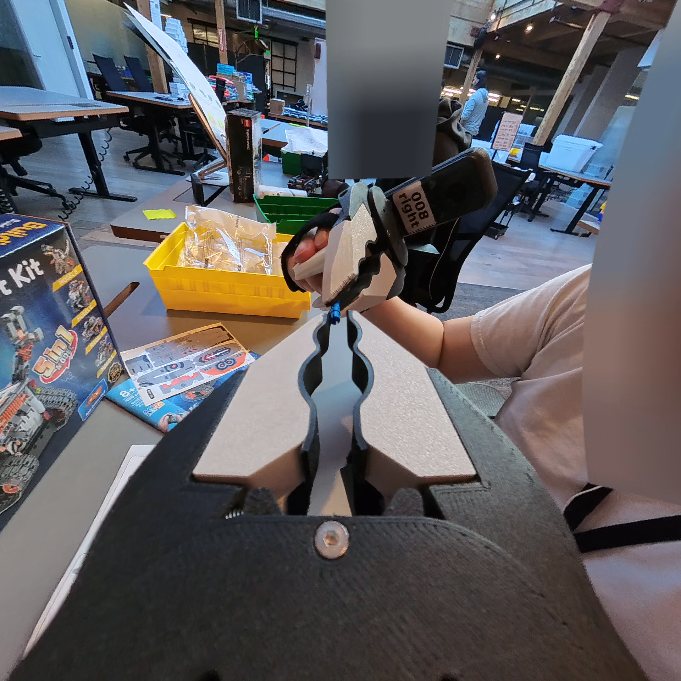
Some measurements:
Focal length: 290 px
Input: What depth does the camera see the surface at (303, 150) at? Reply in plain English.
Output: It's 1.45 metres away.
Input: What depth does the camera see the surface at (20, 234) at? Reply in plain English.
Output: It's 0.27 metres away.
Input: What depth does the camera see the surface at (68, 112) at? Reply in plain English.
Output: It's 1.86 metres away.
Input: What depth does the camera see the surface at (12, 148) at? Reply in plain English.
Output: It's 1.75 metres away.
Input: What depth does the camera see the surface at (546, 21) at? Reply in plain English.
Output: It's 4.99 metres away.
